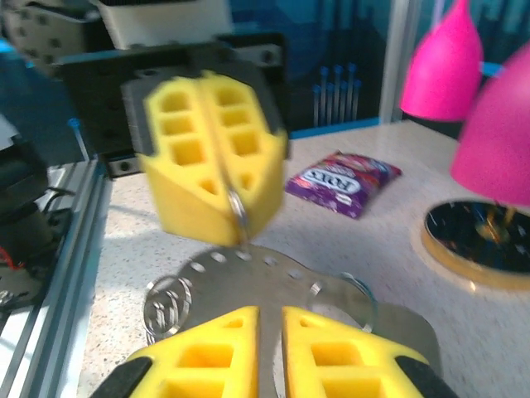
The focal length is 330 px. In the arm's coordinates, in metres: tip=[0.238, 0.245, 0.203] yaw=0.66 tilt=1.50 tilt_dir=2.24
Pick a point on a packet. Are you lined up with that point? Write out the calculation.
Packet: at (341, 182)
Spot straight below the gripper: below the image
Error right in the image ≈ 0.108 m
Error up in the image ≈ 0.389 m
Image right, in the arm's axes = (cos(yaw), sin(yaw)) = (cos(0.66), sin(0.66)) = (0.790, 0.613)
Image up, in the arm's axes = (-sin(yaw), cos(yaw)) = (-0.613, 0.790)
Move = error right × image right + error up × image up = 0.108 × (0.790, 0.613) + 0.389 × (-0.613, 0.790) = (-0.153, 0.374) m
Goal = tip + move = (0.238, 0.245) + (-0.153, 0.374) = (0.085, 0.619) m
Length of the move = √((-0.153)² + 0.374²) = 0.404 m
Lined up (within 0.02 m)? 0.404 ≥ 0.02, so no
